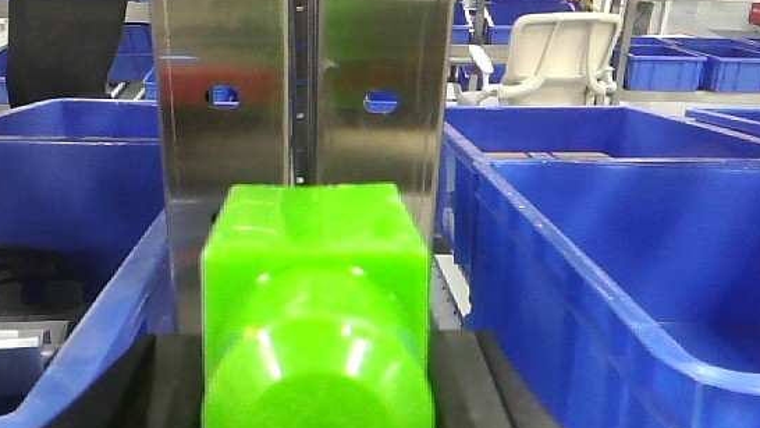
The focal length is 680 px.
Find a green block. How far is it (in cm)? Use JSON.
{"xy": [320, 404], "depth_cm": 8.2}
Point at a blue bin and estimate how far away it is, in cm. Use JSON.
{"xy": [632, 365], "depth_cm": 29.6}
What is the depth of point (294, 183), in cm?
28.5
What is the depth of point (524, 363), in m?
0.477
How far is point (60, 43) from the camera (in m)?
2.116
